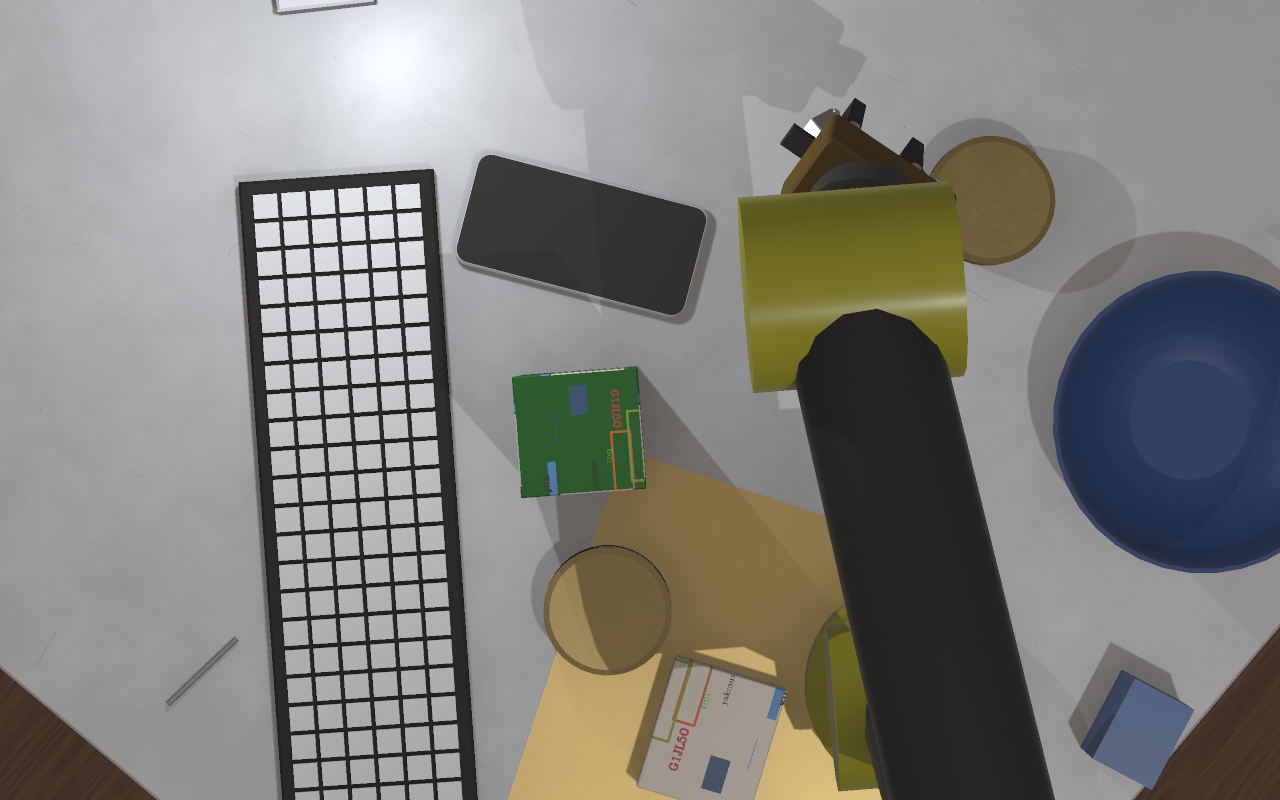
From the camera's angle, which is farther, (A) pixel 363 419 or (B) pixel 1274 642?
(B) pixel 1274 642

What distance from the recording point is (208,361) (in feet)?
7.757

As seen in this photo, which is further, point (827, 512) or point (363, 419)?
point (363, 419)

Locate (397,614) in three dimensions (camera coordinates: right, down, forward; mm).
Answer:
(-162, 143, 2350)

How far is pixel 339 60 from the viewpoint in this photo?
2.361 m

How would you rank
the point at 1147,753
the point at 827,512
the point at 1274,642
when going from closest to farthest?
the point at 827,512 < the point at 1147,753 < the point at 1274,642

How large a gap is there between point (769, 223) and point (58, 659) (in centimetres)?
70.6

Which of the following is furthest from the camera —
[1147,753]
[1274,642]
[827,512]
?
[1274,642]

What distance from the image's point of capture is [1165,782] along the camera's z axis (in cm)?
306.1

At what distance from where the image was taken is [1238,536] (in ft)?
7.660

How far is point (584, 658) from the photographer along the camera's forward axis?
7.649 ft

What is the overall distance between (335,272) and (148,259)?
0.419 ft

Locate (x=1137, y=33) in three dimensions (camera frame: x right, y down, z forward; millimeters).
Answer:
(333, -245, 2361)

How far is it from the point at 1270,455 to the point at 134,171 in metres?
0.783

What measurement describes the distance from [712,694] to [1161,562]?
308mm

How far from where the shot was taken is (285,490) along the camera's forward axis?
2.349 meters

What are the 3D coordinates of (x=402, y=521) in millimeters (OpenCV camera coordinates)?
(-158, 81, 2349)

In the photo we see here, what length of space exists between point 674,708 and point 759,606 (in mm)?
91

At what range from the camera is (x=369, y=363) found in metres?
2.347

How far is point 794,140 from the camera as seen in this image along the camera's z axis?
210.0 cm

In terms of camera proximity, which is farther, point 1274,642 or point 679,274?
point 1274,642

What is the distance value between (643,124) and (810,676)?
1.262 ft

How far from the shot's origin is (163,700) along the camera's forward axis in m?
2.368
